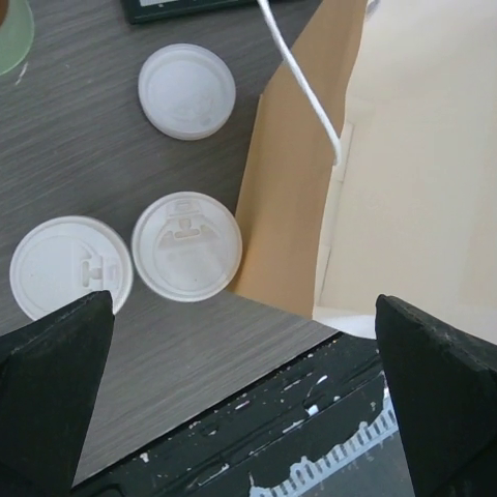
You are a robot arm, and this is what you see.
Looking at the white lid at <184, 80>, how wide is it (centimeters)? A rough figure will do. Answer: 9
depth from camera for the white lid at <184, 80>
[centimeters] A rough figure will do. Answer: 43
